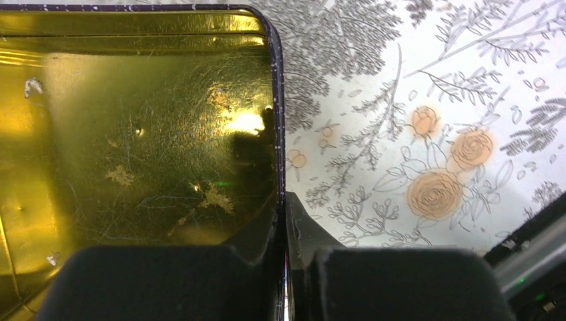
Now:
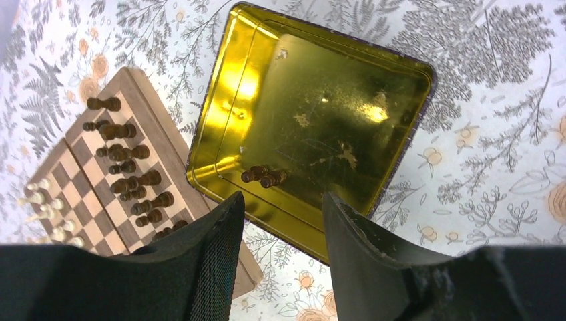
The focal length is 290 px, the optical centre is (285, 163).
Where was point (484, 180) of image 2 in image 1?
[349, 180]
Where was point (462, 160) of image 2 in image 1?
[326, 161]
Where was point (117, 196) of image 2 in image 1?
out of view
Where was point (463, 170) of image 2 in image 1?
[328, 172]
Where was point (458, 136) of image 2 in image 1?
[320, 135]
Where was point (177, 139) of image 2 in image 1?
out of view
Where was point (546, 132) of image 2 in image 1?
[401, 127]
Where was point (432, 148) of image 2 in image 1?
[295, 149]
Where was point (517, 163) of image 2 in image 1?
[378, 161]
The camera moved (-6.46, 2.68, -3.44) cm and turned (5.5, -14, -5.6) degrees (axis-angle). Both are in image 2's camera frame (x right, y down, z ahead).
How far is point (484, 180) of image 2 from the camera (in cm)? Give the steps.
Same point in image 1: (349, 180)
Lens distortion: small
Corrected for the turn = (349, 180) rotated by (-5.5, 14, 5.6) degrees = (427, 222)
Shift in x = 427 - 484 = -57 px
Pixels from centre = 427 - 285 = 142 px
Depth = (focal length * move right - pixels from centre * move ahead) / shift = (290 * (-6.46) - 142 * (-3.44)) / (-57) = (-1873.4 - (-488.48)) / (-57) = -1384.92 / (-57) = 24.3 cm
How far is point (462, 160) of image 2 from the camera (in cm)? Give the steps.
Same point in image 1: (326, 161)
Lens distortion: small
Corrected for the turn = (326, 161) rotated by (-5.5, 14, 5.6) degrees = (401, 198)
Shift in x = 401 - 462 = -61 px
Pixels from centre = 401 - 285 = 116 px
Depth = (focal length * move right - pixels from centre * move ahead) / shift = (290 * (-6.46) - 116 * (-3.44)) / (-61) = (-1873.4 - (-399.04)) / (-61) = -1474.36 / (-61) = 24.2 cm
